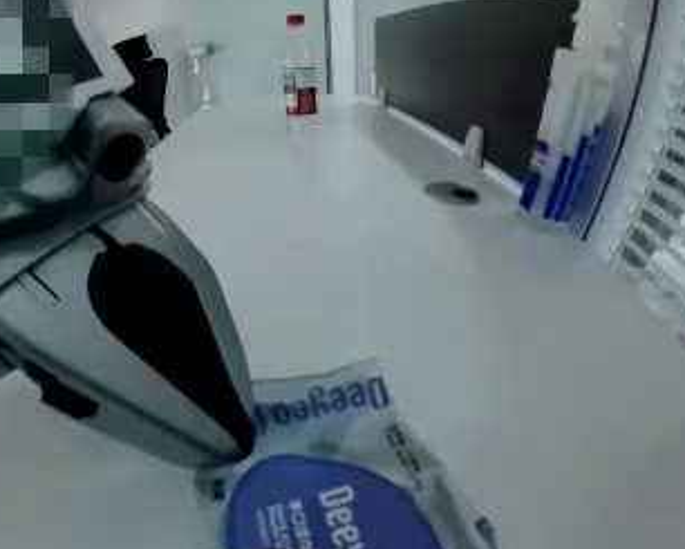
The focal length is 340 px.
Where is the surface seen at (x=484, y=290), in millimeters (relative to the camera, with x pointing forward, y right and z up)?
(264, 111, -9)

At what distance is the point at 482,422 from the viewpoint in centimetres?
16.3

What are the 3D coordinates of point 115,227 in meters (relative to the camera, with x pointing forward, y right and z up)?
(0.117, -0.086, 0.023)

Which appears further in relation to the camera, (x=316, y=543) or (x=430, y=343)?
(x=430, y=343)

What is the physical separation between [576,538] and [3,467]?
31.0 cm

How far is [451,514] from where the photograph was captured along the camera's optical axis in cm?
10.9

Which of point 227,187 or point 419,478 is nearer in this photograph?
point 419,478

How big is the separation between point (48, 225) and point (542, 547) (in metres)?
0.23

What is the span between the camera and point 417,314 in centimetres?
23.4

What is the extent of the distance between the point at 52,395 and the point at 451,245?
315 mm

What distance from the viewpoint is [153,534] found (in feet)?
0.34

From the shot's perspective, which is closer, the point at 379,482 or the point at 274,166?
the point at 379,482

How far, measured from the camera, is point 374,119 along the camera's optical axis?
0.82 m

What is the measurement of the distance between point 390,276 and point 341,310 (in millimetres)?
58

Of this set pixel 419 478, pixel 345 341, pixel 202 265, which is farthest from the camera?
pixel 345 341

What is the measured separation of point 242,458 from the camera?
0.384 ft

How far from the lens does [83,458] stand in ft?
0.42

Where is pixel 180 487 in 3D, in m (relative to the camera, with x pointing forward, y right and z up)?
(0.122, -0.074, -0.095)

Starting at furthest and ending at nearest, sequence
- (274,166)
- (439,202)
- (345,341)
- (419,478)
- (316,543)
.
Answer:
(274,166) > (439,202) > (345,341) > (419,478) > (316,543)

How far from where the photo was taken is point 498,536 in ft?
0.37

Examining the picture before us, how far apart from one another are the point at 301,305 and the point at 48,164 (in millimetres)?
171

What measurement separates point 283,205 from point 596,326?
1.056 feet

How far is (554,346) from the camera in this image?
21.6cm
